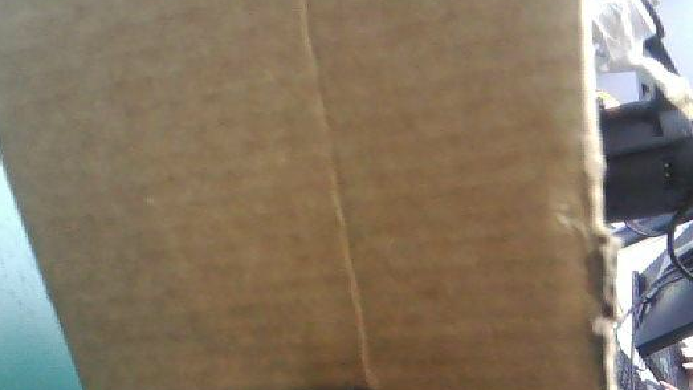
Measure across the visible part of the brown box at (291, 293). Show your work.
Physical span ≈ 9.9 cm
Opposite edges: (51, 293), (599, 293)
Span in the image = 599 - 51 = 548 px
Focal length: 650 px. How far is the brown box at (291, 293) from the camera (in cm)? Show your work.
Distance = focal length · physical span / span in the image = 650 · 9.9 / 548 = 11.7 cm
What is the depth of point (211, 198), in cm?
11.3
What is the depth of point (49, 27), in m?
0.11
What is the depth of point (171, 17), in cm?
10.4
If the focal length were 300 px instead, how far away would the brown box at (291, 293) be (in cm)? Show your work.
Distance = focal length · physical span / span in the image = 300 · 9.9 / 548 = 5.4 cm
